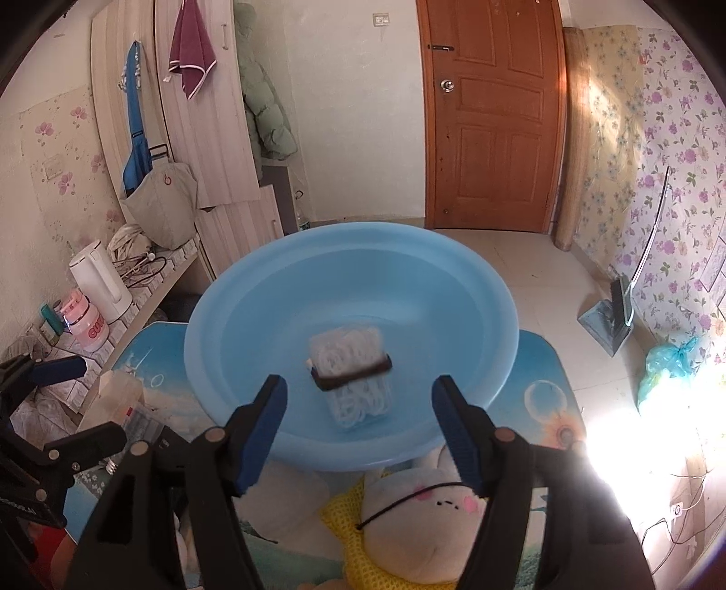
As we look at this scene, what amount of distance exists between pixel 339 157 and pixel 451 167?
2.085 ft

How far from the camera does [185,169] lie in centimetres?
75.3

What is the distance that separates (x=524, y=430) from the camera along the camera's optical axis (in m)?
0.196

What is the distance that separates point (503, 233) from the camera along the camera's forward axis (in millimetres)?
1575

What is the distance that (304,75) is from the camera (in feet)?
3.505

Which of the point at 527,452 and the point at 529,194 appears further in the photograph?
the point at 529,194

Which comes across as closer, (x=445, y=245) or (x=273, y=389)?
(x=273, y=389)

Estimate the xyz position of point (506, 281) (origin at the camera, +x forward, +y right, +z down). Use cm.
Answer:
(123.0, 71.8, -12.4)

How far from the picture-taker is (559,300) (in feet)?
3.570

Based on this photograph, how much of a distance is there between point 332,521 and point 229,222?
108.5 cm

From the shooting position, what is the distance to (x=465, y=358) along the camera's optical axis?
208mm

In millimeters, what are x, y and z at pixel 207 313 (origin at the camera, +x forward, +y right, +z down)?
(207, -127, 6)

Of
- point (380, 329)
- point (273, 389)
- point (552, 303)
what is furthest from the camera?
point (552, 303)

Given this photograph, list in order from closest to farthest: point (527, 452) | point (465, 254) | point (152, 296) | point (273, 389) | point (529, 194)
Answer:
point (527, 452), point (273, 389), point (465, 254), point (152, 296), point (529, 194)

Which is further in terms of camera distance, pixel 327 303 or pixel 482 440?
pixel 327 303

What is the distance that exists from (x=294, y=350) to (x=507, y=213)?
1.713 m

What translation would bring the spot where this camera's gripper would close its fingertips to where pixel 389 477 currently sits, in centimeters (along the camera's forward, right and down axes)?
(1.7, 1.7, 6.8)

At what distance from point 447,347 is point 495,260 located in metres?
1.324

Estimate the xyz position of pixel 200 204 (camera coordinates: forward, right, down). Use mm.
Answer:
(868, -596, -383)

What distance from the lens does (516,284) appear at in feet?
3.972

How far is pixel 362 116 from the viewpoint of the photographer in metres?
1.236

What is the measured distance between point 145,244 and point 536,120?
202.5cm

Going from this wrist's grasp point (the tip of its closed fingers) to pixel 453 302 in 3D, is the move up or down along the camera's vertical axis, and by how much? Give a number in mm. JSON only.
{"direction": "up", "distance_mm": 40}

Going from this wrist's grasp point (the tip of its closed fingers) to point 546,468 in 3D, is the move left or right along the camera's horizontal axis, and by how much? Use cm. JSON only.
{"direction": "right", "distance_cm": 5.5}

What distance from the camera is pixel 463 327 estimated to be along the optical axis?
0.747 ft

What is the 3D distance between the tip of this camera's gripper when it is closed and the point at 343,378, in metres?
0.080

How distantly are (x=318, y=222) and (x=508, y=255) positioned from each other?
1.149 m
